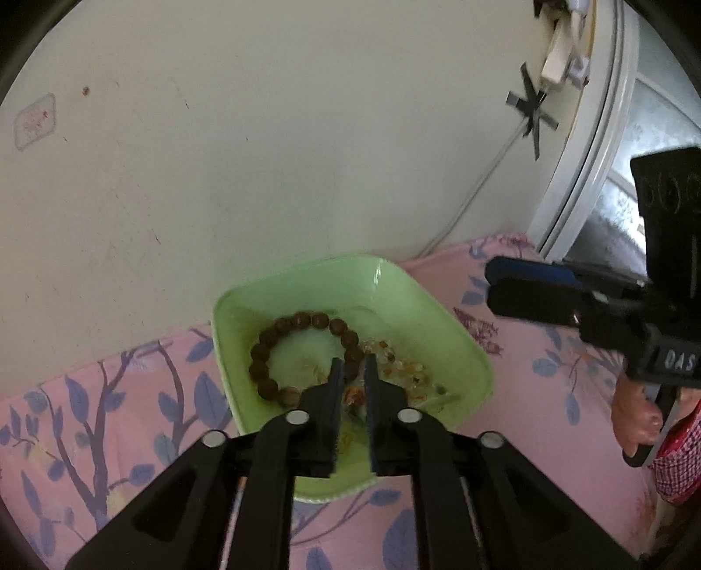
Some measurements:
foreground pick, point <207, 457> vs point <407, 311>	point <207, 457>
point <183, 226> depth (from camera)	6 inches
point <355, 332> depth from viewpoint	9 inches
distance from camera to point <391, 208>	10 inches
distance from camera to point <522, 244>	19 inches
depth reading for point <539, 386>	9 inches
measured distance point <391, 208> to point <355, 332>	5 inches
